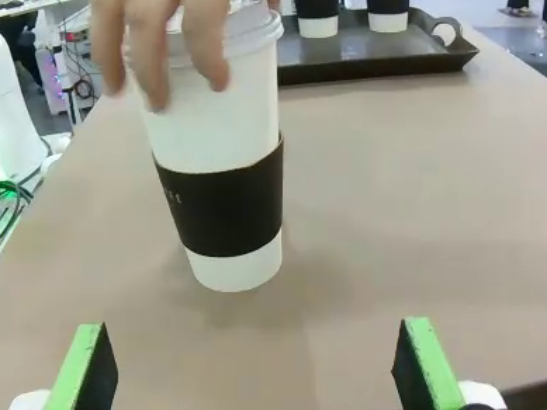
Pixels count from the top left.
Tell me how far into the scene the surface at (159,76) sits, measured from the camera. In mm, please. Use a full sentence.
The camera is separated from the surface at (159,76) by 221 millimeters.
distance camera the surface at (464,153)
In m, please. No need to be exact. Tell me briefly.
The surface at (464,153) sits 0.44 meters from the camera.
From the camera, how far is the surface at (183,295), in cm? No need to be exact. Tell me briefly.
The depth of the surface at (183,295) is 32 centimeters.
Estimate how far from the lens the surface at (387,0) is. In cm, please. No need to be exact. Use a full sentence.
The surface at (387,0) appears at a camera distance of 74 centimeters.
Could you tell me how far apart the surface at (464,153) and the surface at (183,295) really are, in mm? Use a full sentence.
In the real scene, the surface at (464,153) and the surface at (183,295) are separated by 279 millimeters, point to point.
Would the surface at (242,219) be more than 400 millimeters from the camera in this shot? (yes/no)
no
